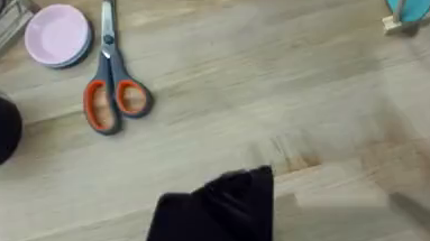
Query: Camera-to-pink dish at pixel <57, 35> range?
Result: Around 19.9 inches
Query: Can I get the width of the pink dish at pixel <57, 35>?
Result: Around 3.1 inches
